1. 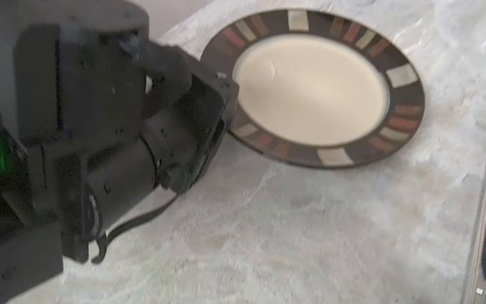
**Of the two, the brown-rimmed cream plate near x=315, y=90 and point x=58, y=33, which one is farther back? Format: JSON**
{"estimate": "brown-rimmed cream plate near x=315, y=90"}

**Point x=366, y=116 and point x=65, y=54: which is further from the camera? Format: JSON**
{"estimate": "point x=366, y=116"}

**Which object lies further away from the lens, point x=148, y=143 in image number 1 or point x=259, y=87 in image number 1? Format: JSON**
{"estimate": "point x=259, y=87 in image number 1"}

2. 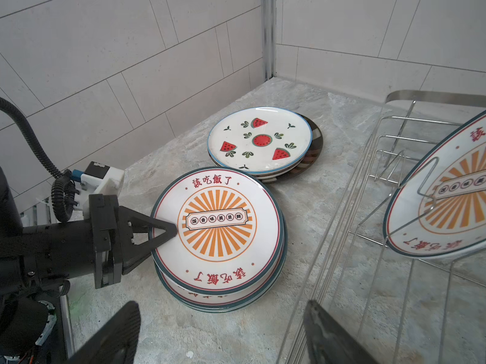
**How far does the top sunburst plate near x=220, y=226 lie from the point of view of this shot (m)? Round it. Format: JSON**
{"estimate_m": 0.29}

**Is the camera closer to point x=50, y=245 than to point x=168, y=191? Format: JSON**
{"estimate": true}

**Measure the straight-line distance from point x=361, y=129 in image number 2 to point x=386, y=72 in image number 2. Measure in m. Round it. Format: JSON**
{"estimate_m": 0.15}

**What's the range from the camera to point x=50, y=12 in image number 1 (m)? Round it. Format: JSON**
{"estimate_m": 0.18}

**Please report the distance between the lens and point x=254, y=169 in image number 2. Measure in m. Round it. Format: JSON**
{"estimate_m": 0.38}

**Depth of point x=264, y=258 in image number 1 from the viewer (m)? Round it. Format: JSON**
{"estimate_m": 0.33}

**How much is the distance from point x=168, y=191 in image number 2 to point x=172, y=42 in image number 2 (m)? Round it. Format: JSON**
{"estimate_m": 0.39}

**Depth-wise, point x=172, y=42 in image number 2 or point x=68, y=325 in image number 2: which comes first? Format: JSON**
{"estimate": "point x=68, y=325 in image number 2"}

